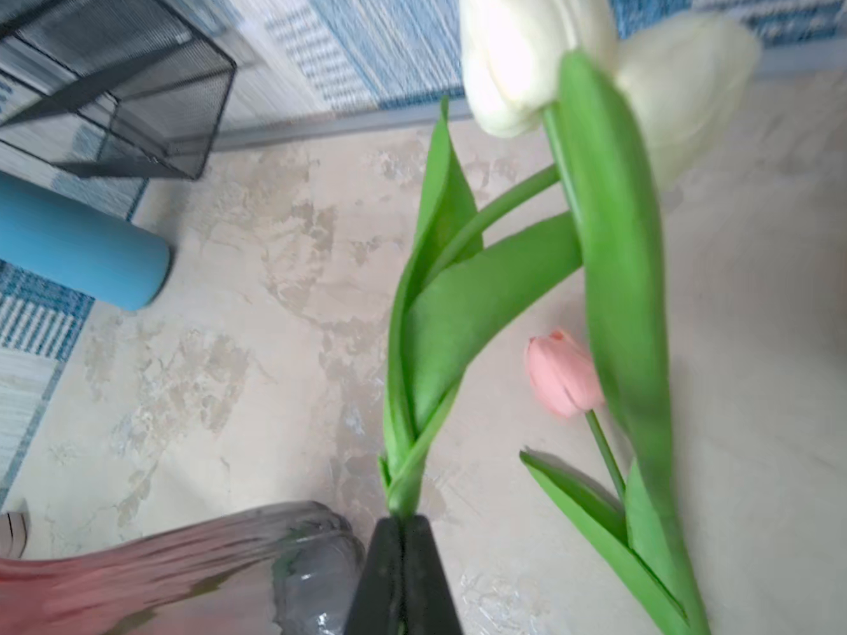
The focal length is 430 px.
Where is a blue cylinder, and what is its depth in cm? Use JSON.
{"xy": [7, 217], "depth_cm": 42.7}
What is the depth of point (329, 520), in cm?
27.5
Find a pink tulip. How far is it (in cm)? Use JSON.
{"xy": [562, 376], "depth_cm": 20.8}
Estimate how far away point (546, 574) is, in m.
0.218
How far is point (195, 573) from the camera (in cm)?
20.1
